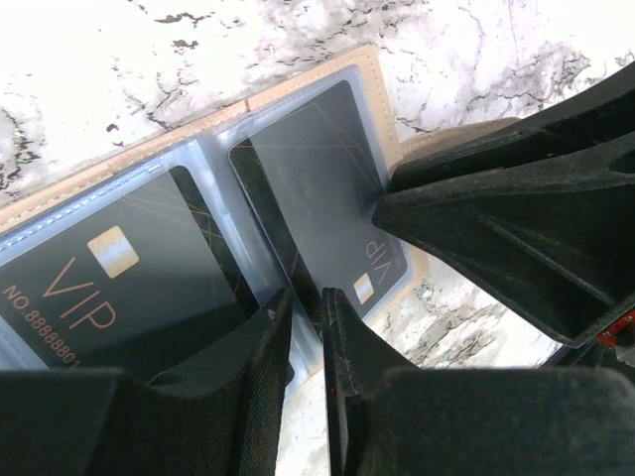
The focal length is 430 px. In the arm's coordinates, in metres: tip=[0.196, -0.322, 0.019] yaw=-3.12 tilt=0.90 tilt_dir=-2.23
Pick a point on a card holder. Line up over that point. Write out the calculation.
Card holder: at (62, 242)
Spot straight below the gripper: (295, 292)
Offset right in the image ≈ -0.070 m
Offset up in the image ≈ 0.028 m
Image right, in the arm's axes = (cos(yaw), sin(yaw)) = (cos(-3.12), sin(-3.12)) = (-1.000, -0.022)
Image up, in the arm's axes = (-sin(yaw), cos(yaw)) = (0.022, -1.000)
Move = offset right × image right + offset up × image up = -0.070 × (-1.000, -0.022) + 0.028 × (0.022, -1.000) = (0.071, -0.026) m
Goal = tip + move = (0.196, -0.322) + (0.071, -0.026) = (0.267, -0.348) m
Length of the move = √(0.071² + (-0.026)²) = 0.076 m
Lined up already (within 0.02 m)? 0.076 ≥ 0.02, so no
